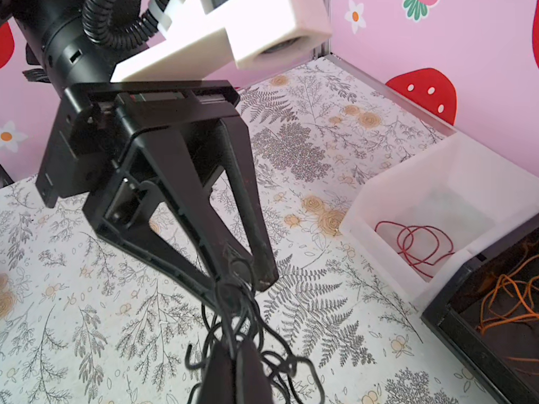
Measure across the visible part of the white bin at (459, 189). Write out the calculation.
Actual size ≈ 19.0 cm
Edge pixels: (371, 265), (502, 157)
Size in the image = √((502 - 371)² + (265 - 157)²) = 170 px
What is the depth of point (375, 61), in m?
0.710
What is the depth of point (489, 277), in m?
0.344
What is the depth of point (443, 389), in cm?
32.4
